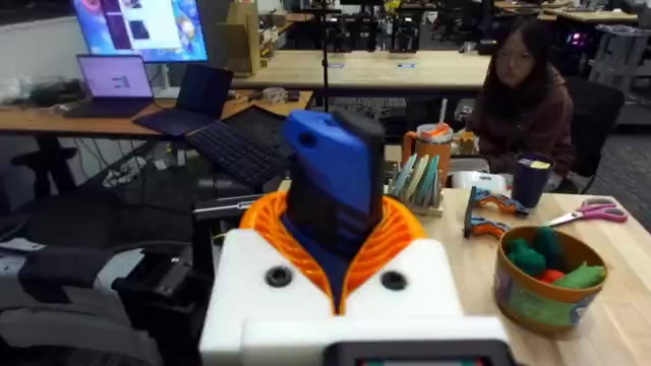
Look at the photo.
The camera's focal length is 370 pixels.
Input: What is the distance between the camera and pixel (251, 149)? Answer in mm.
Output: I'd say 1113 mm.
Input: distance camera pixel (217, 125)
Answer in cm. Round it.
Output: Close to 130 cm.
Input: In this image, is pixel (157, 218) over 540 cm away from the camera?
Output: no
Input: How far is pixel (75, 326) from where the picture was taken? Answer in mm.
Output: Depth: 379 mm.
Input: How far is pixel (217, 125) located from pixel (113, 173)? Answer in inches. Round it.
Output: That's roughly 90 in.
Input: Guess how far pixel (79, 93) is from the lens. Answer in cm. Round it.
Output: About 218 cm from the camera.
